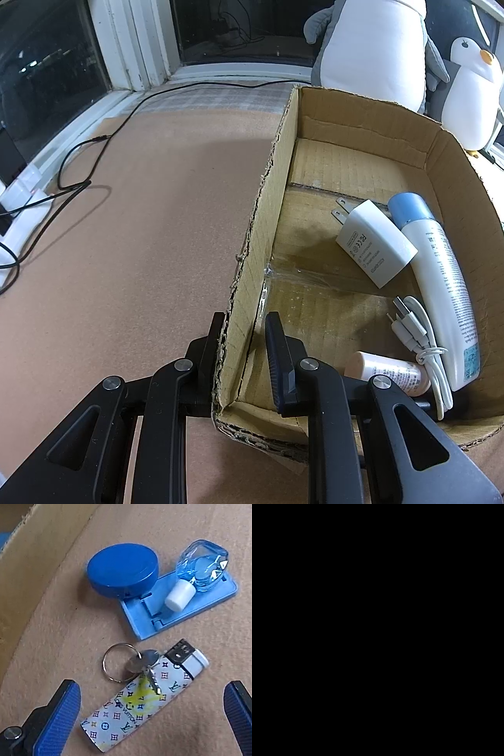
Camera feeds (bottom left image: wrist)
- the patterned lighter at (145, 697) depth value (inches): 5.2
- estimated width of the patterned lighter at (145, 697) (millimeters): 23
